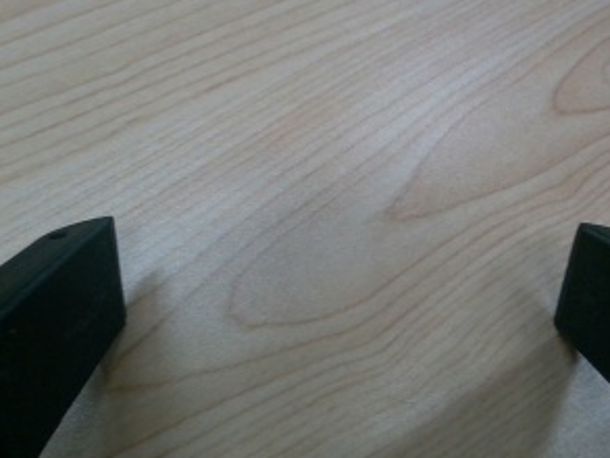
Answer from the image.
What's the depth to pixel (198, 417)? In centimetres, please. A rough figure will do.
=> 9 centimetres.
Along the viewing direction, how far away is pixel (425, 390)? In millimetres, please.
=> 91 millimetres.
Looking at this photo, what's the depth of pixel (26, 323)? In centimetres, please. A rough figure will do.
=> 6 centimetres.
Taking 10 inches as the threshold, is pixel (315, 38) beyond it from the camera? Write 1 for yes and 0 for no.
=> 0
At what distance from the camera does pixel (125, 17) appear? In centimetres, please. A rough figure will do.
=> 13 centimetres.
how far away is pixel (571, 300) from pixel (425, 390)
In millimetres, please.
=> 32 millimetres.
